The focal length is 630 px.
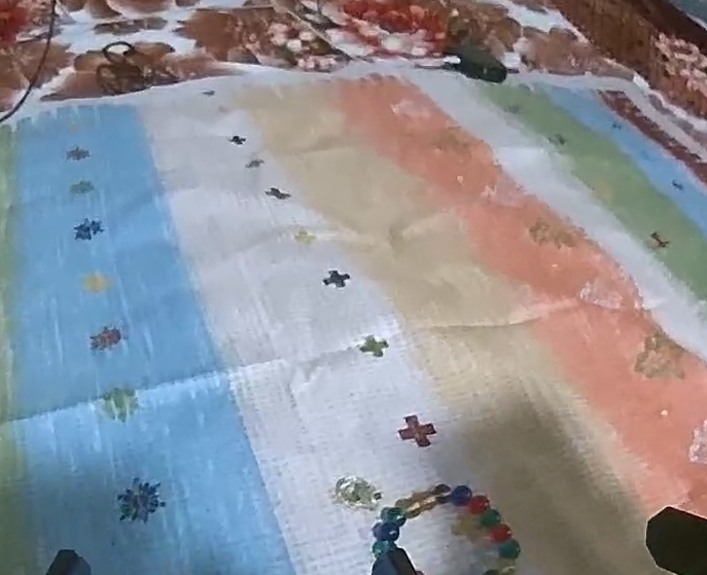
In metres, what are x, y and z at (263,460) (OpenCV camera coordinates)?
(-0.042, 0.083, 0.294)

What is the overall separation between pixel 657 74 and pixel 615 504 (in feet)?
2.81

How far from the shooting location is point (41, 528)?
0.25m

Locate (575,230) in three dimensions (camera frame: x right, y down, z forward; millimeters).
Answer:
(185, -52, 505)

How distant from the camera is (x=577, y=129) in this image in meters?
0.69

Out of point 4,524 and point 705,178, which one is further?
point 705,178

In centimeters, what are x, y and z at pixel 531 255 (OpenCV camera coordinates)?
(13.3, -2.7, 46.0)

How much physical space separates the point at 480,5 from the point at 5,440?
879 mm

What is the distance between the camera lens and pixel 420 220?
47.8 cm

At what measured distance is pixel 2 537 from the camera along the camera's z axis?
23.9 cm

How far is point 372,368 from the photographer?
0.35m

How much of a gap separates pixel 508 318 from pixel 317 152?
0.785 ft

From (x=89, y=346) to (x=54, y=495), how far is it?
0.334 feet

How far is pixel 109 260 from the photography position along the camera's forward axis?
40.2cm

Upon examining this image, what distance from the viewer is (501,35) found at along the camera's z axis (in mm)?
854

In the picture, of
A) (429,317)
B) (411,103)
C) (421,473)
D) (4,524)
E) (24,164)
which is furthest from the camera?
(411,103)

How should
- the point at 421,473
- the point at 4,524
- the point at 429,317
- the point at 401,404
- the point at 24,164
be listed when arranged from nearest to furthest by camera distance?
the point at 4,524
the point at 421,473
the point at 401,404
the point at 429,317
the point at 24,164

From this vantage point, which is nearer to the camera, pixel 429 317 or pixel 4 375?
pixel 4 375

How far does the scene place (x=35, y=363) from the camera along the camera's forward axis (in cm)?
32.5

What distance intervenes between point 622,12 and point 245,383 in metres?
1.01

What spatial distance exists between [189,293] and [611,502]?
27.3 centimetres

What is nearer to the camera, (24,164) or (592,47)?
(24,164)

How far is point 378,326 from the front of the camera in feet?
1.23
